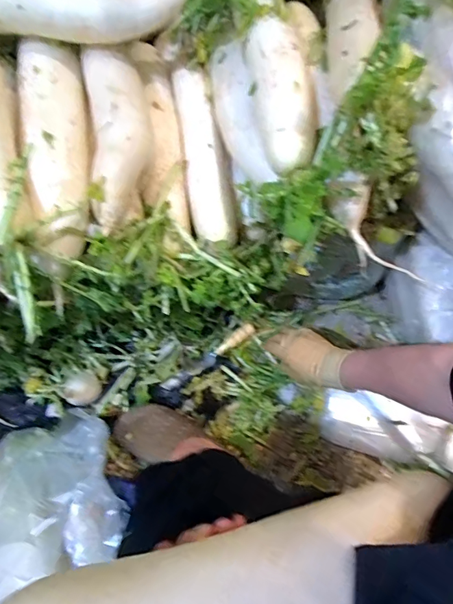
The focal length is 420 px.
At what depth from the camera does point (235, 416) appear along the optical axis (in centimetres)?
77.1

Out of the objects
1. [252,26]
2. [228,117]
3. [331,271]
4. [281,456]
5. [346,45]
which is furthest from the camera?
[281,456]

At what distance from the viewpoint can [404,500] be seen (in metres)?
0.327

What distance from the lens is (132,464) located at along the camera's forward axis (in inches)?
29.79

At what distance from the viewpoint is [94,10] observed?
1.529 feet

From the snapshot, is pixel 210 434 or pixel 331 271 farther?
pixel 210 434

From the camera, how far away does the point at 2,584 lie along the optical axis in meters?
0.462

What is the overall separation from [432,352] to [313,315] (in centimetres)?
38.3

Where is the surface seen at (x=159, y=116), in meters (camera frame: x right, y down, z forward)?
(-0.089, -0.248, 0.561)

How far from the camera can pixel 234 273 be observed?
54.6 centimetres

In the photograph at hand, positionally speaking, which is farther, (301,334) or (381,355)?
(301,334)

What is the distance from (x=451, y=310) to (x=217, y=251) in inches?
13.91

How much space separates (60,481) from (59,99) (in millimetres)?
458

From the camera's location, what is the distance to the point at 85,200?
1.512ft

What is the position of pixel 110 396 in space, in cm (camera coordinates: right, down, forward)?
(-21.9, 17.8, 78.6)

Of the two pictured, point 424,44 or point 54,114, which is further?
point 54,114

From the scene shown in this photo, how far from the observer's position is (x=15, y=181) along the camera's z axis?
426 mm

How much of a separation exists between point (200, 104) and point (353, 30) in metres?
0.209

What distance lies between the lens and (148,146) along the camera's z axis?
1.688ft

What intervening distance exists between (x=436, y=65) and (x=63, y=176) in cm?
41.4

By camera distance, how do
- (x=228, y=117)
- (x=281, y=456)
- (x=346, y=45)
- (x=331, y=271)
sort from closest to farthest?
(x=346, y=45), (x=228, y=117), (x=331, y=271), (x=281, y=456)

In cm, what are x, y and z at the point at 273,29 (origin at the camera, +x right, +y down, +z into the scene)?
(5.2, -30.1, 46.3)

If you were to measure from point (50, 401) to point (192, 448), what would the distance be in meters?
0.293
